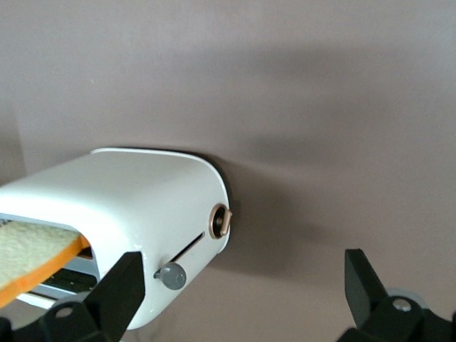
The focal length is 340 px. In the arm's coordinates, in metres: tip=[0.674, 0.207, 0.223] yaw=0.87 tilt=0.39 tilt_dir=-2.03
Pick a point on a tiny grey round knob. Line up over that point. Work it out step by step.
Tiny grey round knob: pixel (171, 273)
Where the gripper would land: (340, 136)
Offset right in the picture ≈ -0.115 m
Offset up in the picture ≈ -0.095 m
Picture right, in the arm's axes = (cos(yaw), sin(yaw)) = (cos(0.87), sin(0.87)) = (0.645, 0.764)
Picture up, in the arm's axes = (-sin(yaw), cos(yaw)) = (-0.764, 0.645)
Move = offset right · picture right + offset up · picture up = -0.115 · (0.645, 0.764) + (-0.095) · (-0.764, 0.645) = (-0.002, -0.149) m
Goal = tip + move = (0.674, 0.207) + (-0.002, -0.149) = (0.672, 0.058) m
Length of the move = √((-0.002)² + (-0.149)²) = 0.149 m
Already lined up (within 0.02 m)? 0.149 ≥ 0.02, so no
